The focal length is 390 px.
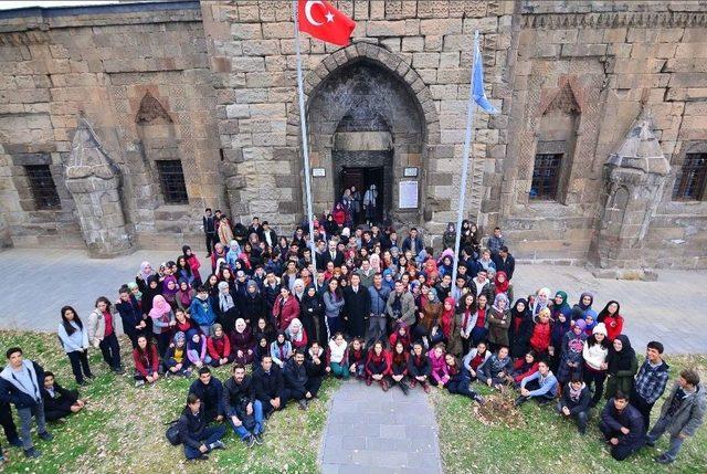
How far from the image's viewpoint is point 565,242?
11.9 m

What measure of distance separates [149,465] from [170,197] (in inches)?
346

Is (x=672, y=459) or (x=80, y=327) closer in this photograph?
(x=672, y=459)

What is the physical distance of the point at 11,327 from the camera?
28.9ft

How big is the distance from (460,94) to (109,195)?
33.9 ft

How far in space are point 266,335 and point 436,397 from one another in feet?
10.9

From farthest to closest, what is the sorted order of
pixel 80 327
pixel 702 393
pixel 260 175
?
pixel 260 175 → pixel 80 327 → pixel 702 393

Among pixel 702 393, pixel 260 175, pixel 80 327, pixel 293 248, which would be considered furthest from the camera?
pixel 260 175

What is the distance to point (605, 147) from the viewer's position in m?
11.1

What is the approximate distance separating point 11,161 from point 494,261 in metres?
14.5

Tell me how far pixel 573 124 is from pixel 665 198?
3.63 metres

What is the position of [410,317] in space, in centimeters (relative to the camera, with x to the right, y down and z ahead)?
(108, 152, 742)

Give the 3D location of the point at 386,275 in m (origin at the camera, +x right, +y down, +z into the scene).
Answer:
(0.66, 0.78, 7.96)

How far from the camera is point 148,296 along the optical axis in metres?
7.64

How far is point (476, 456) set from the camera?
579 cm

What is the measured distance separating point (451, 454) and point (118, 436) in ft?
16.9

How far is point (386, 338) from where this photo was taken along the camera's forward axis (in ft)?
25.2

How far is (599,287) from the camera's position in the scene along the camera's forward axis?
1070cm

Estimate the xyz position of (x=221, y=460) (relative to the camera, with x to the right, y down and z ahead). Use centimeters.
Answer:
(-193, 327, 575)

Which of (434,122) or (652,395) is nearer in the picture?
(652,395)

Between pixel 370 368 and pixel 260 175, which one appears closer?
pixel 370 368

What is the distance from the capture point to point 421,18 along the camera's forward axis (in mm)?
9258

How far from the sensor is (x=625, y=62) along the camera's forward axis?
10.4 meters
